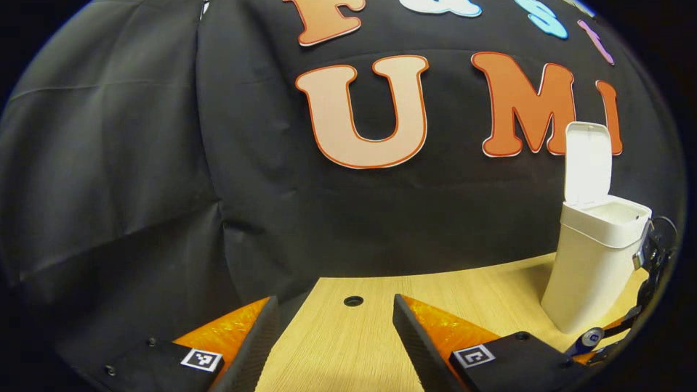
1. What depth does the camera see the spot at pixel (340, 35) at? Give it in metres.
0.473 metres
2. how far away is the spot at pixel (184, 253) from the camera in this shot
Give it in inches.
15.5 inches
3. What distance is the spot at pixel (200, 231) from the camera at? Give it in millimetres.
450 millimetres
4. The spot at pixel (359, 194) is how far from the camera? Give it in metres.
0.612 metres
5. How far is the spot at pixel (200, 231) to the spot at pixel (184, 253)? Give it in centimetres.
7.4 centimetres
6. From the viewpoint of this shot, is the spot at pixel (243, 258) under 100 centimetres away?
yes
